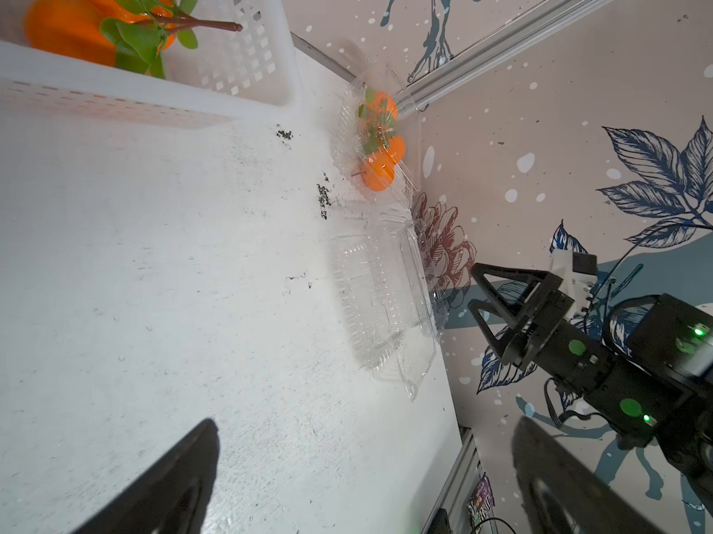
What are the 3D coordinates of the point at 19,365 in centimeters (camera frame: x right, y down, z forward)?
(-19.2, 5.3, 17.8)

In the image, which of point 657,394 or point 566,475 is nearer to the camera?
point 566,475

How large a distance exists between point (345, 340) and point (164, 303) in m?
0.222

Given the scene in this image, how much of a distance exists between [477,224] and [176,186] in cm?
55.1

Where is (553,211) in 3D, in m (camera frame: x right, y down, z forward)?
(0.361, -0.096, 0.540)

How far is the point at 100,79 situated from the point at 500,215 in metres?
0.614

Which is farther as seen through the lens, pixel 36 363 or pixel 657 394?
pixel 657 394

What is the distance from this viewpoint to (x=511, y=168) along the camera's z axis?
579mm

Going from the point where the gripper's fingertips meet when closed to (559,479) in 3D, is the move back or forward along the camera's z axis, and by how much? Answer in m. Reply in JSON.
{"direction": "back", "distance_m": 0.023}

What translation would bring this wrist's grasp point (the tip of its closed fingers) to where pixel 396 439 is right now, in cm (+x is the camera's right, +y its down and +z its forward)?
(5.8, 19.4, 35.7)

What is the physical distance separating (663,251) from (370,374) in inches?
19.06

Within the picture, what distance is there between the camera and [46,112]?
206mm

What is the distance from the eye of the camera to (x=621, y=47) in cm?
47.1

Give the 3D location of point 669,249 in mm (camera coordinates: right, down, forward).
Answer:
(480, -25, 448)

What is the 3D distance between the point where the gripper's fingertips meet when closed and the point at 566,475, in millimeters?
54

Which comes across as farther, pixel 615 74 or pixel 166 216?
pixel 615 74

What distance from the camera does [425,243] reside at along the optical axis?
71.0 cm

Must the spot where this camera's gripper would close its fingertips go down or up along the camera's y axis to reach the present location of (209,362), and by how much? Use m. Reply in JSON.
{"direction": "down", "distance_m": 0.027}

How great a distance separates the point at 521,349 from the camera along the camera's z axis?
0.338m

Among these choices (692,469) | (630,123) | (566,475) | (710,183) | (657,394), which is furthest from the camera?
(630,123)

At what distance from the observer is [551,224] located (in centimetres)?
54.4

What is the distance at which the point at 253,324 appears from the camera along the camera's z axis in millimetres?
300

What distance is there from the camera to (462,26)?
53.5 centimetres

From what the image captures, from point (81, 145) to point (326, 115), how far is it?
1.055 ft

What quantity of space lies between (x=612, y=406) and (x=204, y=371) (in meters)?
0.374

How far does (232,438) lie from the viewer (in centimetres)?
26.5

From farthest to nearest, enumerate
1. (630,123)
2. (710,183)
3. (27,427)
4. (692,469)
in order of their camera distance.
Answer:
(630,123), (710,183), (692,469), (27,427)
